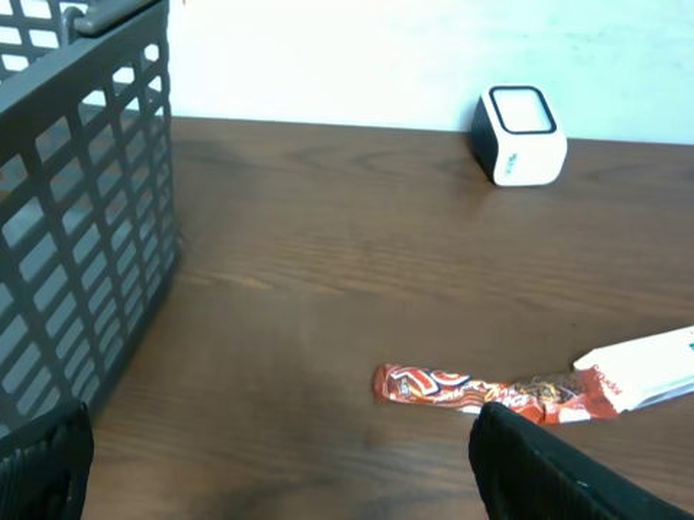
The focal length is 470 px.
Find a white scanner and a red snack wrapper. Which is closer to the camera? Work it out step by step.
White scanner: pixel (522, 136), depth ≈ 55.6 cm
Red snack wrapper: pixel (492, 390), depth ≈ 36.9 cm
Compare the depths: 36.9 < 55.6
Answer: red snack wrapper
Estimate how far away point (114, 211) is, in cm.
30.5
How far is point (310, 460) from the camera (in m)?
0.347
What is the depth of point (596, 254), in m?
0.505
